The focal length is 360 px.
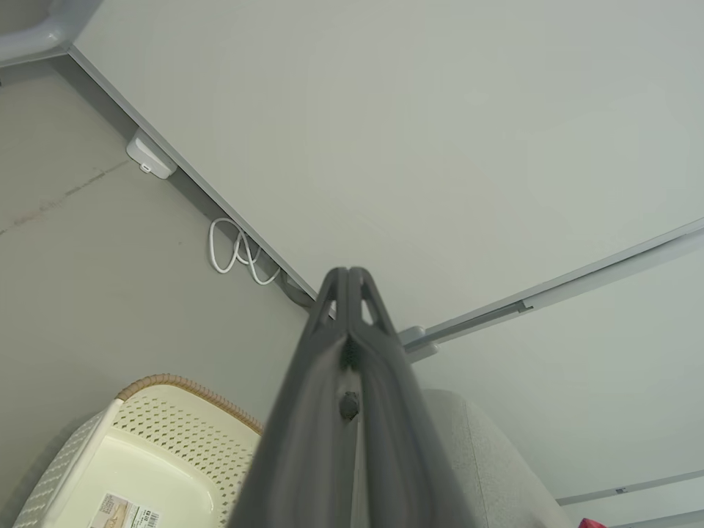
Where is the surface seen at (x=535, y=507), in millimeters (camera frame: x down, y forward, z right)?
(445, 640, 335)

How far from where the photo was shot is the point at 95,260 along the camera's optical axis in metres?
0.563

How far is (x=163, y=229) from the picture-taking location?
2.298 feet

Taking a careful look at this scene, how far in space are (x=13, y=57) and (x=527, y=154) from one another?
85.6 centimetres

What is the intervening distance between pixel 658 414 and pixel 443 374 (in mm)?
698

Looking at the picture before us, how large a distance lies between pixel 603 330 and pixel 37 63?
135.1 centimetres

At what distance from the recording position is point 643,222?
0.714 meters

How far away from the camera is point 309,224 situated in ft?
2.586

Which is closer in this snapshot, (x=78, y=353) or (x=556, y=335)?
(x=78, y=353)

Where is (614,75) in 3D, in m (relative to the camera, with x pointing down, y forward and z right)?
(-0.311, 0.559, 0.435)

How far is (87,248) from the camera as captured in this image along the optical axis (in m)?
0.561

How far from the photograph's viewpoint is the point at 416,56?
57.1cm

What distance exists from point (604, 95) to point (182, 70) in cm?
72.9

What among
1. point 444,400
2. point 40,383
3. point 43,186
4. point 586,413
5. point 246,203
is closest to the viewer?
point 40,383

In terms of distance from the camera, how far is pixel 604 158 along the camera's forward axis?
64.4 cm

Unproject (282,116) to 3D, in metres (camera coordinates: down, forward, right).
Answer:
(-0.271, 0.648, -0.125)

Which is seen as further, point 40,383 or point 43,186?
point 43,186

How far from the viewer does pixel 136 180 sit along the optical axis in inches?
27.34

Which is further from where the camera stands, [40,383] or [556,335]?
[556,335]

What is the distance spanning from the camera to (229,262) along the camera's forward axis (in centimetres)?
81.2

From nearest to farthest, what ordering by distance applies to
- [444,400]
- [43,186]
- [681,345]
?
[43,186] → [444,400] → [681,345]

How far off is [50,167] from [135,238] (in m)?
0.166

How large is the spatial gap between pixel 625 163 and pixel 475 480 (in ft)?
2.052
